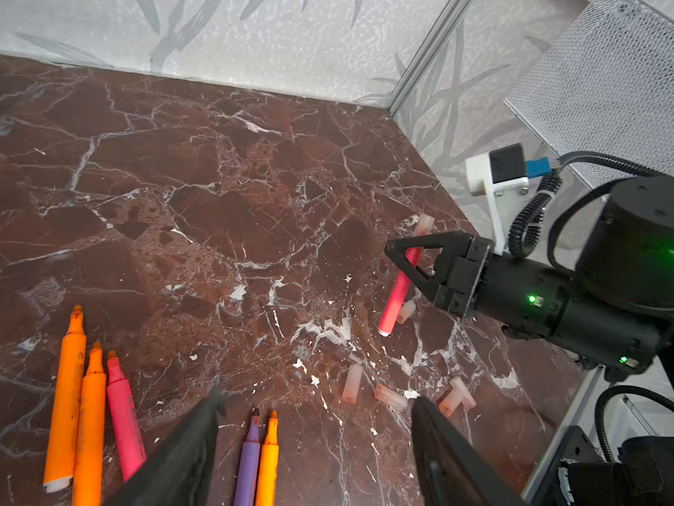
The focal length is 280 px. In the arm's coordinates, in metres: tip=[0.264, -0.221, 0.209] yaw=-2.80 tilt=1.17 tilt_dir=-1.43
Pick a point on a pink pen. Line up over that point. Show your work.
Pink pen: pixel (121, 397)
Going straight down, the gripper lands at: (212, 460)
Offset right in the picture ≈ -0.079 m
Offset up in the picture ≈ 0.037 m
Picture right, in the arm's axes = (cos(yaw), sin(yaw)) = (cos(-2.80), sin(-2.80)) = (-0.942, -0.335)
Picture up, in the arm's axes = (-sin(yaw), cos(yaw)) = (0.335, -0.942)
Move = offset right · picture right + offset up · picture up = -0.079 · (-0.942, -0.335) + 0.037 · (0.335, -0.942) = (0.087, -0.008) m
Goal = tip + move = (0.264, -0.221) + (0.087, -0.008) = (0.351, -0.229) m
Length of the move = √(0.087² + (-0.008)²) = 0.087 m
Lined up before moving (within 0.02 m)? 0.087 ≥ 0.02, so no
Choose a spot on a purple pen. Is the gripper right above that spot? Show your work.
Purple pen: pixel (250, 454)
Going straight down, the gripper lands at: (212, 460)
Offset right in the picture ≈ 0.029 m
Offset up in the picture ≈ 0.004 m
Picture right, in the arm's axes = (cos(yaw), sin(yaw)) = (cos(-2.80), sin(-2.80)) = (-0.942, -0.335)
Picture up, in the arm's axes = (-sin(yaw), cos(yaw)) = (0.335, -0.942)
Move = offset right · picture right + offset up · picture up = 0.029 · (-0.942, -0.335) + 0.004 · (0.335, -0.942) = (-0.026, -0.013) m
Goal = tip + move = (0.264, -0.221) + (-0.026, -0.013) = (0.238, -0.234) m
Length of the move = √((-0.026)² + (-0.013)²) = 0.029 m
Lined up (within 0.02 m)? 0.029 ≥ 0.02, so no
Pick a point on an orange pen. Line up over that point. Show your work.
Orange pen: pixel (59, 469)
Going straight down, the gripper lands at: (212, 460)
Offset right in the picture ≈ -0.100 m
Offset up in the picture ≈ -0.007 m
Picture right, in the arm's axes = (cos(yaw), sin(yaw)) = (cos(-2.80), sin(-2.80)) = (-0.942, -0.335)
Picture up, in the arm's axes = (-sin(yaw), cos(yaw)) = (0.335, -0.942)
Move = offset right · picture right + offset up · picture up = -0.100 · (-0.942, -0.335) + (-0.007) · (0.335, -0.942) = (0.092, 0.040) m
Goal = tip + move = (0.264, -0.221) + (0.092, 0.040) = (0.356, -0.181) m
Length of the move = √(0.092² + 0.040²) = 0.100 m
Lined up before moving (within 0.02 m)? 0.100 ≥ 0.02, so no
